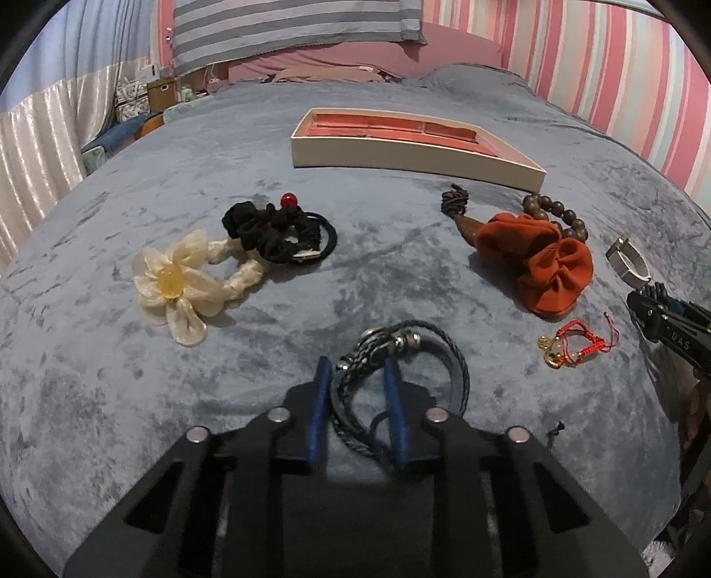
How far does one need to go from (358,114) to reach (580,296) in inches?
17.93

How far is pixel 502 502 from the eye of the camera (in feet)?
0.157

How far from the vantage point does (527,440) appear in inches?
2.27

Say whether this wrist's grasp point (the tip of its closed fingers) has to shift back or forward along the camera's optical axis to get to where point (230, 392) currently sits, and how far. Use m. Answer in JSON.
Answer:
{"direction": "back", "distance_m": 0.021}

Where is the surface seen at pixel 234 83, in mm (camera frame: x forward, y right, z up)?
(1208, -756, 1289)

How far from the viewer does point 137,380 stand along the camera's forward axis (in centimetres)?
10.3

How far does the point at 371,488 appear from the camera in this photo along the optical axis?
0.086 m

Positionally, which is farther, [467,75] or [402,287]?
[467,75]

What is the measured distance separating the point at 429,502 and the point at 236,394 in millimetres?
95

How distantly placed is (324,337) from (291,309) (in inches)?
1.05

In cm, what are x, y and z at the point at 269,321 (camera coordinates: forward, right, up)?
(14.2, -4.7, -1.6)

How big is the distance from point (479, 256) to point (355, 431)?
153mm

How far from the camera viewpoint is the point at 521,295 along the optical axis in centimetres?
16.3

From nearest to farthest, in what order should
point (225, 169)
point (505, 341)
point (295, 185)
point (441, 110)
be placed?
point (505, 341) < point (295, 185) < point (225, 169) < point (441, 110)

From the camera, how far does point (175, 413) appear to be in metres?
0.096

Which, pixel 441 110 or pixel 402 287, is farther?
pixel 441 110

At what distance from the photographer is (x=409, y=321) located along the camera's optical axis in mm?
138

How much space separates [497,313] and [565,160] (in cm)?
59.7

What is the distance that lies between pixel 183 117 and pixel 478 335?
987 millimetres

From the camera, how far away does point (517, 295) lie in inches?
6.59

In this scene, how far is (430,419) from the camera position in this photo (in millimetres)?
74

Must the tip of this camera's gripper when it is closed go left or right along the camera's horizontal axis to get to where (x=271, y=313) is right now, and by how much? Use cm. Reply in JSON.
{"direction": "left", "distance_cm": 4.6}

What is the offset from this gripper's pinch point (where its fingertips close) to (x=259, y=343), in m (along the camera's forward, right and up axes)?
(0.001, -0.049, 0.009)

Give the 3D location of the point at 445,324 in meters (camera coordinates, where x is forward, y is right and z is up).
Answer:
(0.146, 0.049, -0.018)

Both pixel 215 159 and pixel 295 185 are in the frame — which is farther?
pixel 215 159

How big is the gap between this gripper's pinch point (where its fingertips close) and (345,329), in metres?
0.019

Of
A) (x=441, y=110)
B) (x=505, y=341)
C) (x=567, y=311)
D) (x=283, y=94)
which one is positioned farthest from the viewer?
(x=283, y=94)
